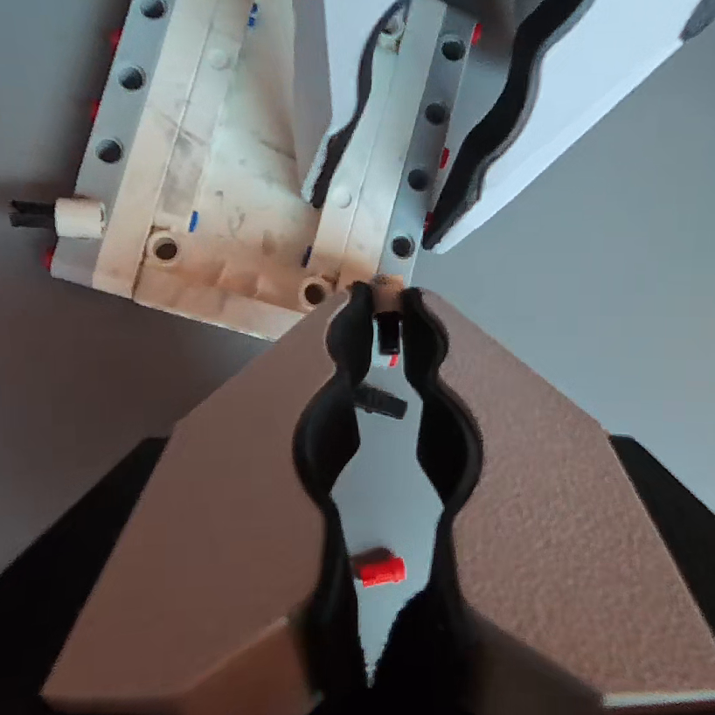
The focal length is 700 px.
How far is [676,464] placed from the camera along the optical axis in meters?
0.178

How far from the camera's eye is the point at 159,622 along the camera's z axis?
0.072 metres

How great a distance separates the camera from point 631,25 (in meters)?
0.125

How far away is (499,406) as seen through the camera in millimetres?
100

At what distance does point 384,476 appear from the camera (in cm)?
16.3

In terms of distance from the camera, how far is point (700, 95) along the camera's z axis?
185 mm

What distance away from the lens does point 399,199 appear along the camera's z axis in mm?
163

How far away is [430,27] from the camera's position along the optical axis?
0.164 metres

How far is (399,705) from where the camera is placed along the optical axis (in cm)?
15.5

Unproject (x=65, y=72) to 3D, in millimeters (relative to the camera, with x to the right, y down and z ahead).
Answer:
(-61, -60, 155)
